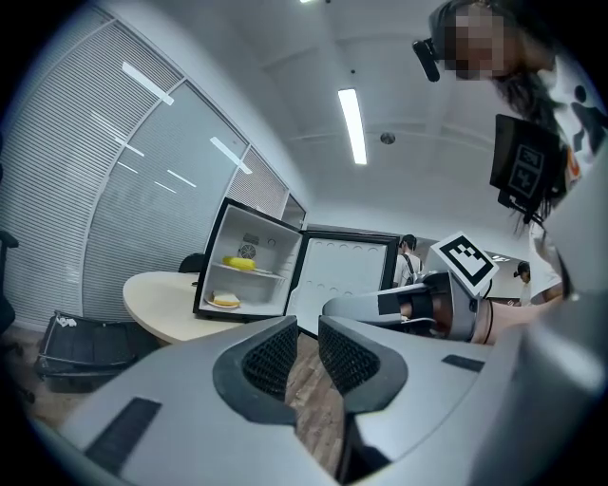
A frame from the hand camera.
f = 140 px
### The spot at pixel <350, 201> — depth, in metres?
approximately 2.976 metres

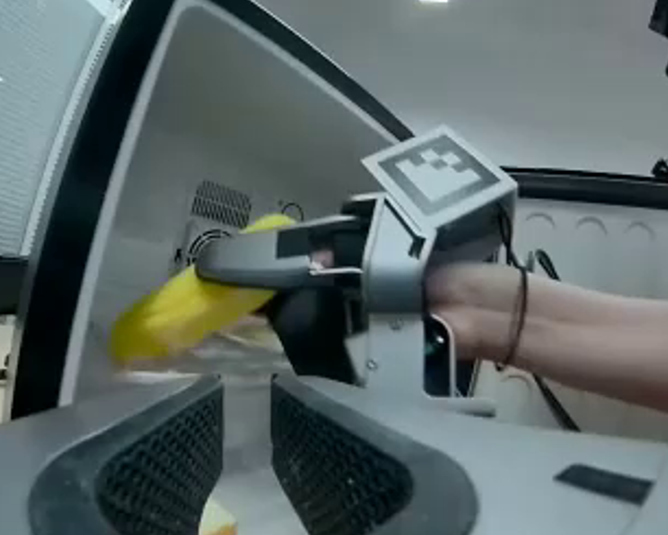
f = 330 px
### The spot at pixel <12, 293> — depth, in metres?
approximately 0.570 metres

